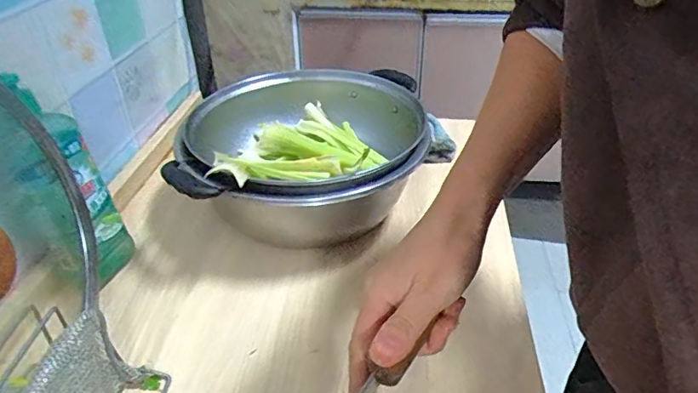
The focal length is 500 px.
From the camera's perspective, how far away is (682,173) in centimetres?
13.9

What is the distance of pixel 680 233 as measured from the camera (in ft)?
0.46

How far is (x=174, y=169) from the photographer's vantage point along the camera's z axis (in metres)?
0.49

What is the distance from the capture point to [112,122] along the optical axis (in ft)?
2.11

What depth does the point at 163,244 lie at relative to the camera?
576 millimetres

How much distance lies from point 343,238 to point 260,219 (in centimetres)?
9.7

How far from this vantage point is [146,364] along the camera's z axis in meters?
0.45

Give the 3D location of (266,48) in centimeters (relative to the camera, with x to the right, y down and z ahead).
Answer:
(-23.2, -41.7, 142.0)

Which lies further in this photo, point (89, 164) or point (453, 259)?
point (89, 164)

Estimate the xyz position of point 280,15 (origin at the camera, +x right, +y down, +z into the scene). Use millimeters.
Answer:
(-203, -537, 1491)

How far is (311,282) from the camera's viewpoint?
0.53 meters

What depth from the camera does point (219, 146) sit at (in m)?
0.62

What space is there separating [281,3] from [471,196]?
132.9cm

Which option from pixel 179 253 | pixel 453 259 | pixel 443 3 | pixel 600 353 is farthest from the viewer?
pixel 443 3

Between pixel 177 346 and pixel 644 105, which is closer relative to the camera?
pixel 644 105

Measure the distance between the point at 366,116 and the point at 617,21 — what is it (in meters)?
0.52

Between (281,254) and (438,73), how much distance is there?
1176mm

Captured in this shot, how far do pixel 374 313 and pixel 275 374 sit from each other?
0.19 metres

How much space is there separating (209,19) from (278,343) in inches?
48.85

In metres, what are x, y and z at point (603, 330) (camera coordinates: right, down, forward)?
(0.098, 0.052, 0.193)

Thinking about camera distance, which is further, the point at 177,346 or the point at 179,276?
the point at 179,276

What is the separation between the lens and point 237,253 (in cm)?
55.9

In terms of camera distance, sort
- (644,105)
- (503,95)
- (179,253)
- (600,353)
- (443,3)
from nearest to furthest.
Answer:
1. (644,105)
2. (600,353)
3. (503,95)
4. (179,253)
5. (443,3)
